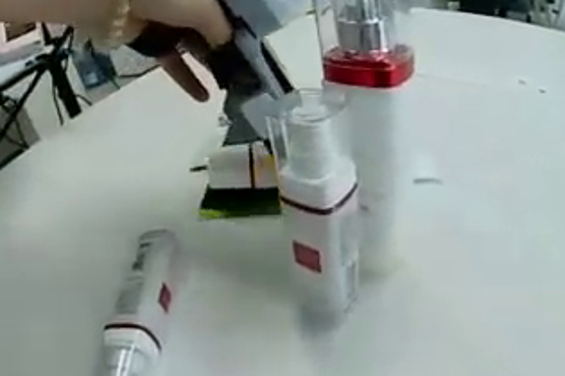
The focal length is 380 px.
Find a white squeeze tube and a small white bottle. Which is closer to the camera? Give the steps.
White squeeze tube: pixel (137, 326), depth ≈ 19.8 cm
Small white bottle: pixel (316, 169), depth ≈ 14.2 cm
Comparison: 14.2 < 19.8
Closer to the camera: small white bottle
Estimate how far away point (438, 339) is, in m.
0.177
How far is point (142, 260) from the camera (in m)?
0.236
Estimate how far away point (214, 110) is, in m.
0.479
